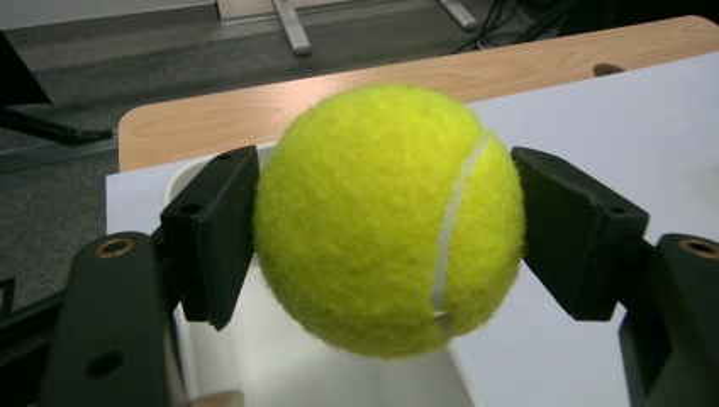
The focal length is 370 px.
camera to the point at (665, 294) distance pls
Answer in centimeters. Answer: 6.4 centimetres or so.
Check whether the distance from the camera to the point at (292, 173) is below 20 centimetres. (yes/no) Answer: yes
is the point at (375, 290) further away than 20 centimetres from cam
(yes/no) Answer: no
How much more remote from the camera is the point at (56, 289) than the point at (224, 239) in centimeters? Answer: Depth difference is 81.3 centimetres.
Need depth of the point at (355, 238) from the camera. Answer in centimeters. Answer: The point at (355, 238) sits about 7.7 centimetres away.
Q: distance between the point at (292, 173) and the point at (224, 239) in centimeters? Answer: Roughly 2.1 centimetres in a straight line.
